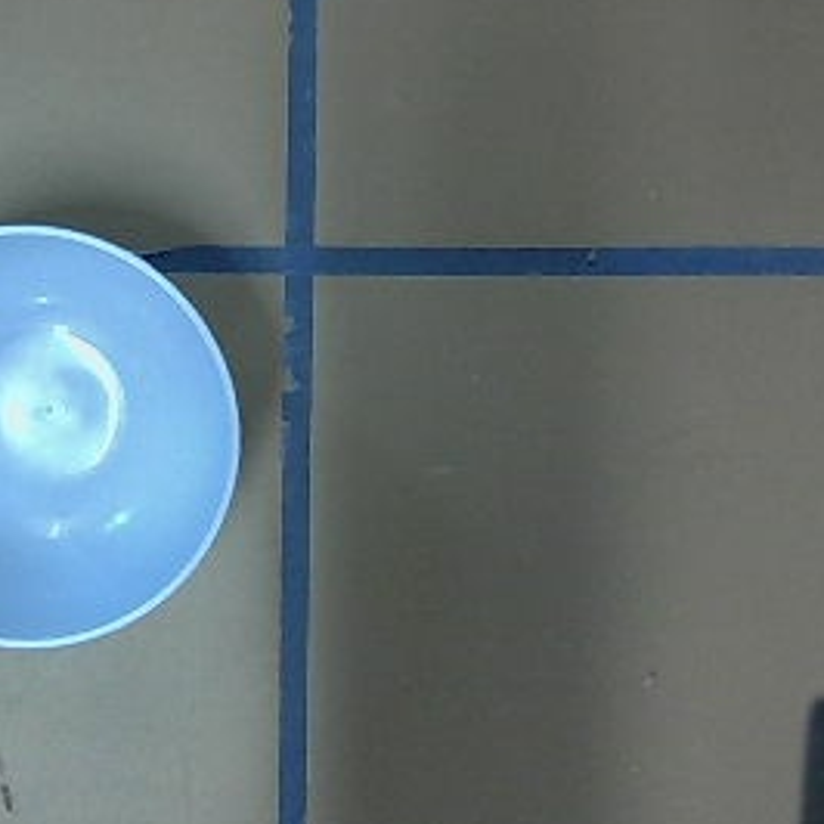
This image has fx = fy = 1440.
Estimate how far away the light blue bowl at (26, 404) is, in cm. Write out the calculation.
Real span ~ 13.8 cm
Edges: (26, 227), (26, 645)
Span in pixels = 645 - 227 = 418 px
Distance = focal length * real span / span in pixels = 1440 * 13.8 / 418 = 47.5 cm
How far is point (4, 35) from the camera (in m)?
0.508
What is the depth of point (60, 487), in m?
0.514
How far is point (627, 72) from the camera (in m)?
0.500
